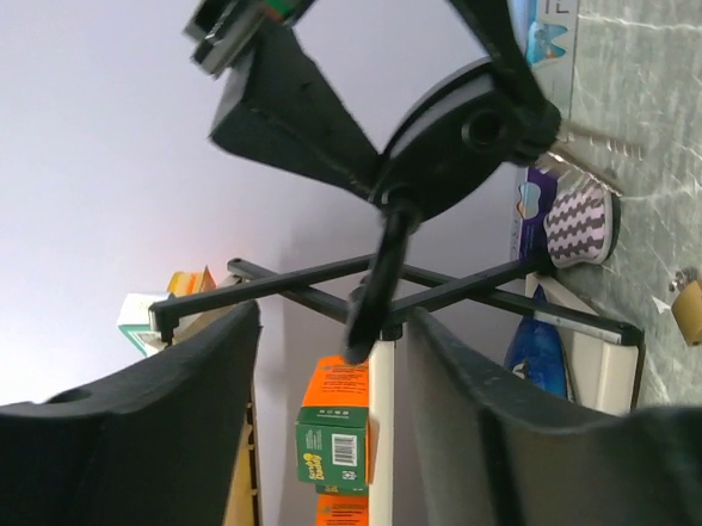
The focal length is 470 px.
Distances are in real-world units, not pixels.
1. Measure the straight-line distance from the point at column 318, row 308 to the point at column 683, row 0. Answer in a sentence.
distance from the point at column 318, row 308 to the point at column 683, row 0 is roughly 397 mm
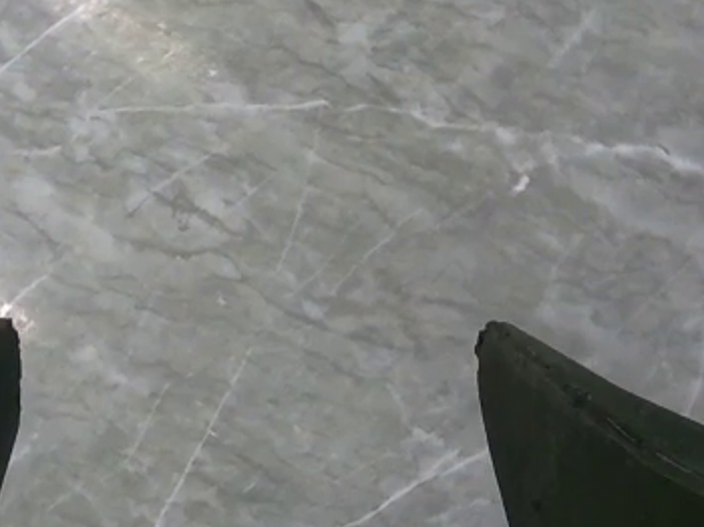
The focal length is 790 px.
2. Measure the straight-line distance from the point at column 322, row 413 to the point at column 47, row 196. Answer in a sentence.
distance from the point at column 322, row 413 to the point at column 47, row 196 is roughly 138 mm
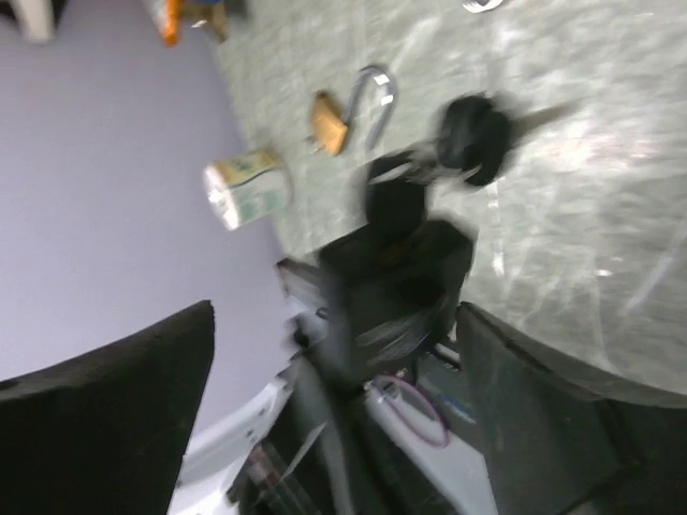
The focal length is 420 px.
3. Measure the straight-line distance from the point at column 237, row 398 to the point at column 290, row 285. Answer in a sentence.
distance from the point at column 237, row 398 to the point at column 290, row 285 is roughly 252 mm
